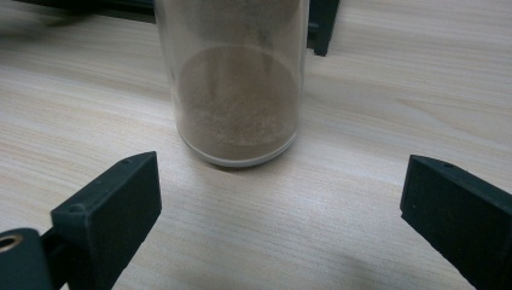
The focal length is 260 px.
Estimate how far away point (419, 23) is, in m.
0.305
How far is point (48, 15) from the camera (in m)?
0.330
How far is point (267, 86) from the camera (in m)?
0.143
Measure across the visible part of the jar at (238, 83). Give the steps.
Actual size ~ 8.0 cm
Edges: (170, 83), (302, 83)
Size in the image = 302 - 170 = 132 px
